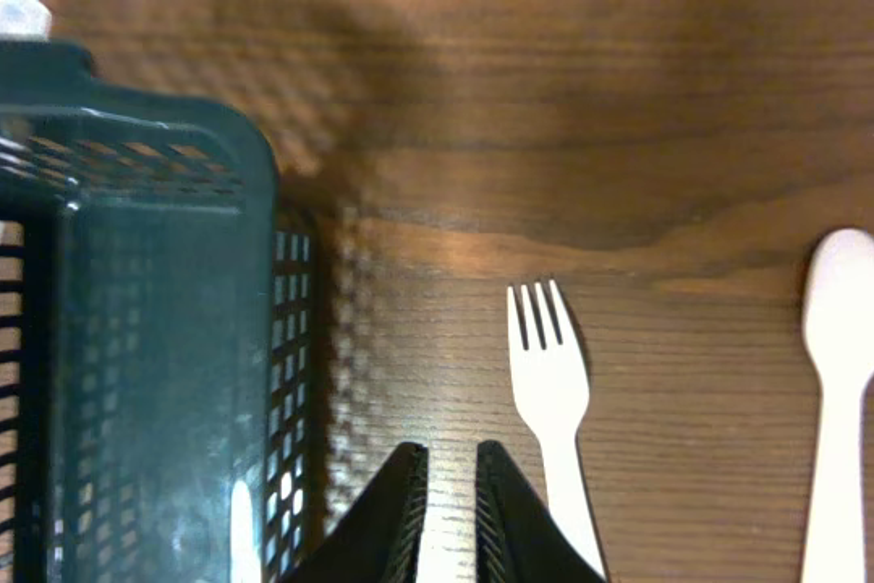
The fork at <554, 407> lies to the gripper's right.
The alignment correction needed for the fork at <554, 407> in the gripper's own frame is 38 mm to the right and 47 mm down.
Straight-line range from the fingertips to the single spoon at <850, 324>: 169 mm.
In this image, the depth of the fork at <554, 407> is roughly 191 mm.
